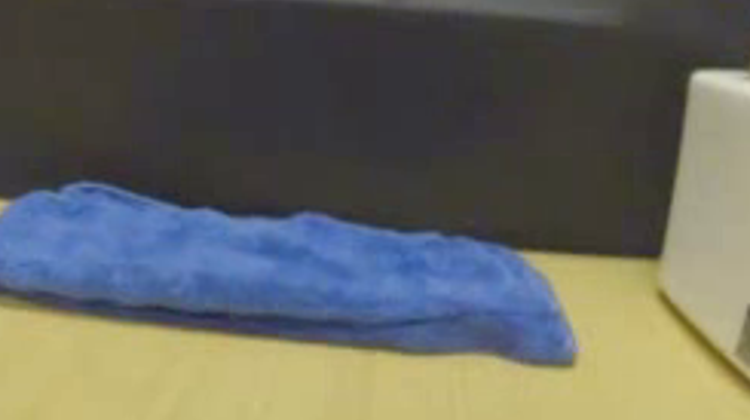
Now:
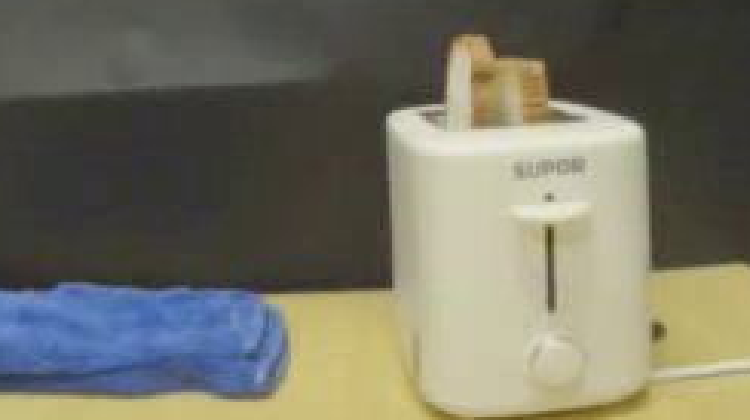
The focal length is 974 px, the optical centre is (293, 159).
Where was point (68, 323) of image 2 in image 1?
[319, 260]
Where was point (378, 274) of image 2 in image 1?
[642, 241]
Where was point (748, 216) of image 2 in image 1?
out of view
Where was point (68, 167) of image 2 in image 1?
[304, 85]
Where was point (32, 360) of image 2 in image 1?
[298, 300]
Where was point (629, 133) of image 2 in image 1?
out of view
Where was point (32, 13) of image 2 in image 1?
out of view
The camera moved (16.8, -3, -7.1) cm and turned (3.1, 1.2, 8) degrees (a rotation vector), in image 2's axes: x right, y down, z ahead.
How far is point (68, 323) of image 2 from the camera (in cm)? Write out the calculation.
In image 1: (319, 260)
Lens distortion: too large to triangulate
Depth by eye ~ 64.5 cm
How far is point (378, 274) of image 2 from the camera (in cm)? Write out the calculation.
In image 1: (642, 241)
Lens distortion: too large to triangulate
Depth by eye ~ 74.8 cm
